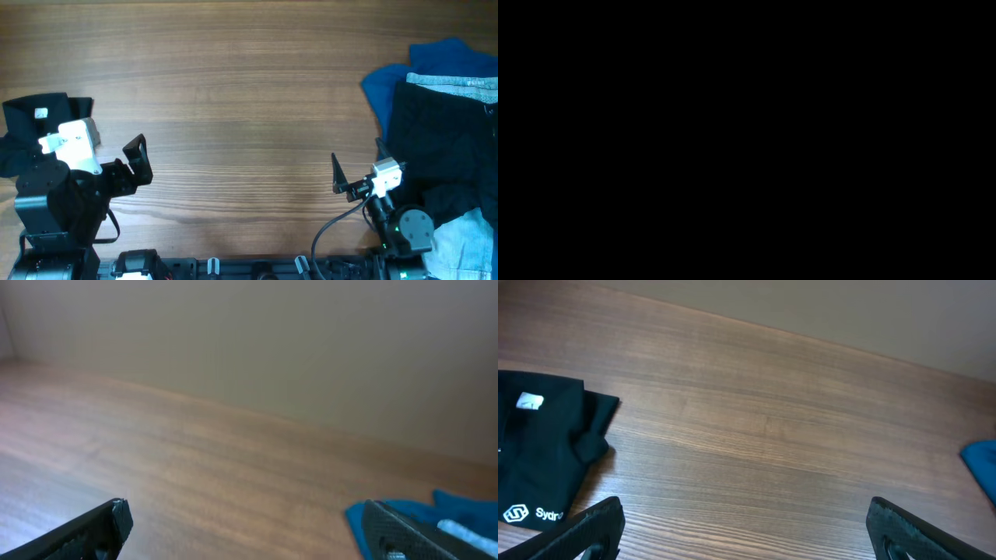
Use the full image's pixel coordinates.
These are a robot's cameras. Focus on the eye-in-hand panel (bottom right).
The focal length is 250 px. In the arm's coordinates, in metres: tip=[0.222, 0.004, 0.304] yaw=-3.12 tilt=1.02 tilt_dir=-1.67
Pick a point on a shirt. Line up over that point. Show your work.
Shirt: pixel (540, 455)
Where the gripper would land: (703, 558)
Offset right in the image: about -0.236 m
Offset up in the image: about 0.119 m
Image right, in the arm's axes = (cos(yaw), sin(yaw)) = (cos(-3.12), sin(-3.12)) = (-1.000, -0.022)
Image up, in the arm's axes = (-sin(yaw), cos(yaw)) = (0.022, -1.000)
Move = offset right * image right + offset up * image up = -0.236 * (-1.000, -0.022) + 0.119 * (0.022, -1.000) = (0.239, -0.114) m
Goal = tip + move = (0.222, 0.004) + (0.239, -0.114) = (0.461, -0.110) m
Distance to move = sqrt(0.239^2 + (-0.114)^2) = 0.265 m
Lined up before moving (within 0.02 m)? 0.265 >= 0.02, so no
